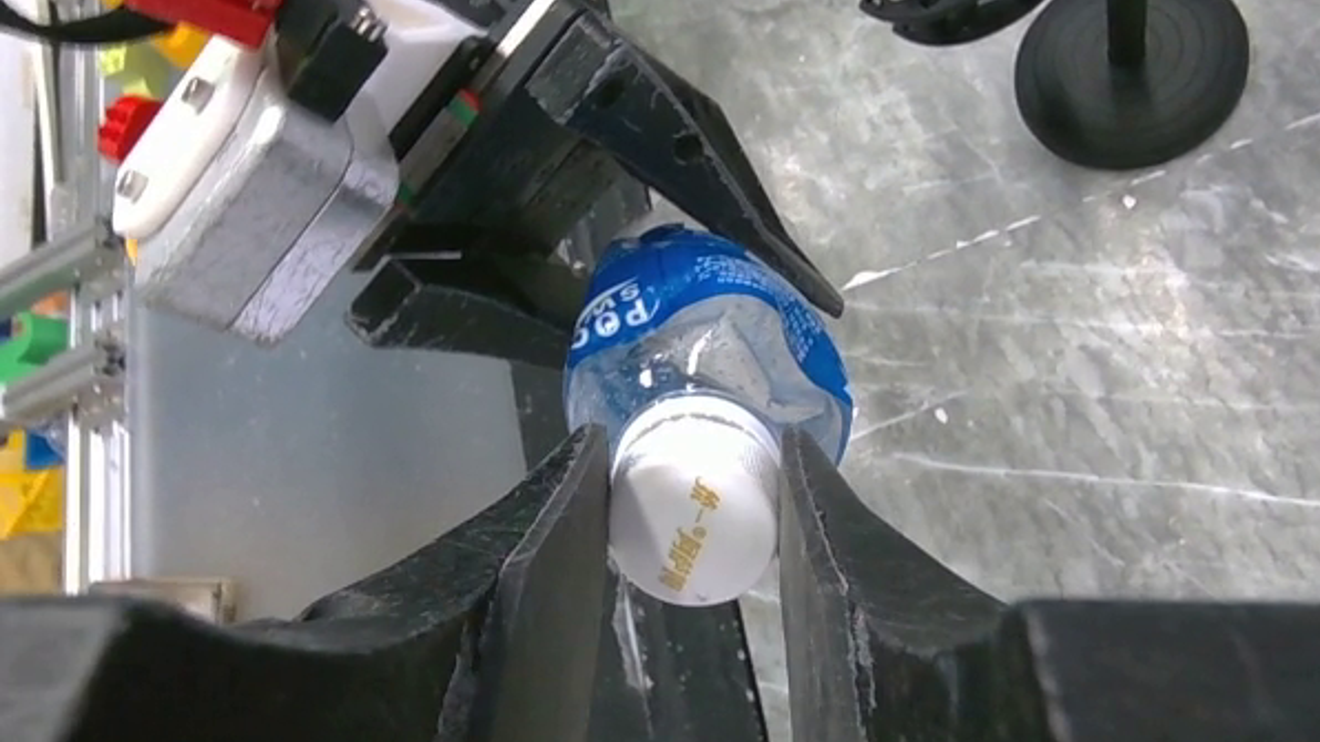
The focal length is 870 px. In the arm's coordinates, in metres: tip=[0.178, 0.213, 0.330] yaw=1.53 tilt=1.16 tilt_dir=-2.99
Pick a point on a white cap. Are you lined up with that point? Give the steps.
White cap: at (696, 457)
Where the gripper would land if lowered vertically: (971, 522)
Gap right in the image ≈ 0.006 m (measured parallel to the ground, though from here the point appears left of the landing spot)
Gap up in the image ≈ -0.003 m
Image right, in the arm's axes = (cos(yaw), sin(yaw)) = (cos(1.53), sin(1.53)) = (0.041, 0.999)
Image up, in the arm's axes = (-sin(yaw), cos(yaw)) = (-0.999, 0.041)
Move = gap right × image right + gap up × image up = 0.006 × (0.041, 0.999) + (-0.003) × (-0.999, 0.041) = (0.003, 0.006) m
New position = tip + move = (0.178, 0.213) + (0.003, 0.006) = (0.181, 0.219) m
Distance to move = √(0.003² + 0.006²) = 0.007 m
Lined up (within 0.02 m)? 0.007 < 0.02, so yes
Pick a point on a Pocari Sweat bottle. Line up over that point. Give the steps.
Pocari Sweat bottle: at (700, 355)
Where the gripper would land if lowered vertically: (971, 522)
Gap right in the image ≈ -0.007 m
Gap up in the image ≈ 0.021 m
Image right, in the arm's axes = (cos(yaw), sin(yaw)) = (cos(1.53), sin(1.53)) = (0.041, 0.999)
Image up, in the arm's axes = (-sin(yaw), cos(yaw)) = (-0.999, 0.041)
Move = gap right × image right + gap up × image up = -0.007 × (0.041, 0.999) + 0.021 × (-0.999, 0.041) = (-0.021, -0.006) m
New position = tip + move = (0.178, 0.213) + (-0.021, -0.006) = (0.157, 0.207) m
Distance to move = √((-0.021)² + (-0.006)²) = 0.022 m
Lined up to begin with (within 0.02 m)? 0.022 ≥ 0.02, so no
